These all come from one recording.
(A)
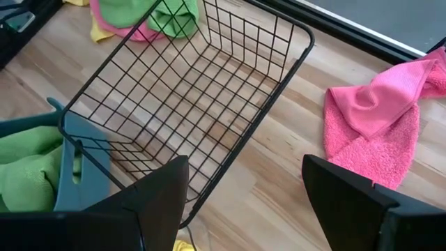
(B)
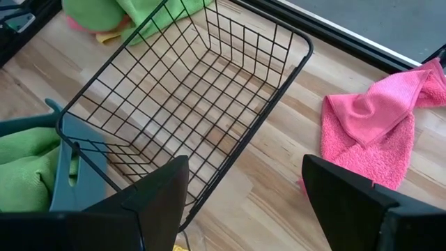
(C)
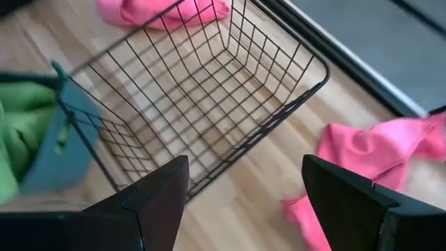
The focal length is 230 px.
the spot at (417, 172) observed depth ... 352 mm.
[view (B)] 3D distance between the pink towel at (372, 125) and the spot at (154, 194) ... 356 mm.
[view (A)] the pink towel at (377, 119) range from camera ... 329 mm.
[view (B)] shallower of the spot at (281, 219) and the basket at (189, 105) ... The spot at (281, 219).
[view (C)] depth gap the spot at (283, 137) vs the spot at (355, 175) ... 298 mm.
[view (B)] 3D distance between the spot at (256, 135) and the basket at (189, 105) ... 133 mm.
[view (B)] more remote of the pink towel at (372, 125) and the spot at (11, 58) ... The spot at (11, 58).
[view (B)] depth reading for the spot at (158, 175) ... 82 mm.
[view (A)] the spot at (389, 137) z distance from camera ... 327 mm.
